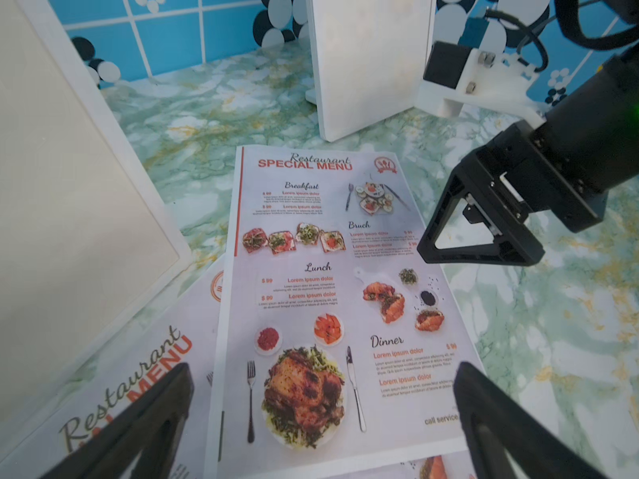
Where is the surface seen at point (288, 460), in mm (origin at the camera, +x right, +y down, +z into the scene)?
(-20, 130, 175)

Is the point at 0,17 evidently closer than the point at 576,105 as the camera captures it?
Yes

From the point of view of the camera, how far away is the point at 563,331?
0.26 meters

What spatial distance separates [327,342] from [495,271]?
0.19 meters

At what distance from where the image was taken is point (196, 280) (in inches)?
9.05

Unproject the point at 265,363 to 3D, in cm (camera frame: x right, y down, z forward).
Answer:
(-4.0, 8.6, 20.3)

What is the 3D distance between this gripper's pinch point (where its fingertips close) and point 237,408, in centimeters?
12.0

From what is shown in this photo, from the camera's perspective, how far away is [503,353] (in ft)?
0.77

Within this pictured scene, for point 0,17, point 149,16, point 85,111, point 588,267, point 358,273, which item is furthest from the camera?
point 149,16

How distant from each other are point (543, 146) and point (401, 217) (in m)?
0.15

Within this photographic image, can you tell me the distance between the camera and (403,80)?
401mm

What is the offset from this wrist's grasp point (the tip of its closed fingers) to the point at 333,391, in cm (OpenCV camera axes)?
(1.1, 5.7, 10.2)

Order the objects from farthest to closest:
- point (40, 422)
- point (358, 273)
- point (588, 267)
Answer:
point (588, 267)
point (358, 273)
point (40, 422)

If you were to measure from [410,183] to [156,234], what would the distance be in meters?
0.28

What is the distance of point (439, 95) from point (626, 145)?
0.350ft

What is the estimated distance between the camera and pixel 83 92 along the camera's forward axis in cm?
13.2

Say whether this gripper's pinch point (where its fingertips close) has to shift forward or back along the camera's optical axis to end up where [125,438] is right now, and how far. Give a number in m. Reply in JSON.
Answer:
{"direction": "back", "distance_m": 0.030}

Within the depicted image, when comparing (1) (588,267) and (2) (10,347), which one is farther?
(1) (588,267)

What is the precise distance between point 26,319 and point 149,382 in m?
0.08

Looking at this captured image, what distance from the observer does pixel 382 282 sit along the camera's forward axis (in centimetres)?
25.4

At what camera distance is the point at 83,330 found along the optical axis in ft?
0.60

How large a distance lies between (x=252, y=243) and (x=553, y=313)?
297 millimetres

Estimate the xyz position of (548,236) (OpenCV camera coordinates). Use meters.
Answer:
(0.274, -0.004, 0.323)

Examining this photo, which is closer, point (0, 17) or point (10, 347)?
point (0, 17)

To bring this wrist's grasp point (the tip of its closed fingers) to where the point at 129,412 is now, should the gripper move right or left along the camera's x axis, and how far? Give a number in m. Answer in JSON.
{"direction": "left", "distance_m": 0.049}

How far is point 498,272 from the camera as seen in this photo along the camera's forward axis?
282 mm

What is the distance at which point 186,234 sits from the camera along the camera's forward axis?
25.2 cm
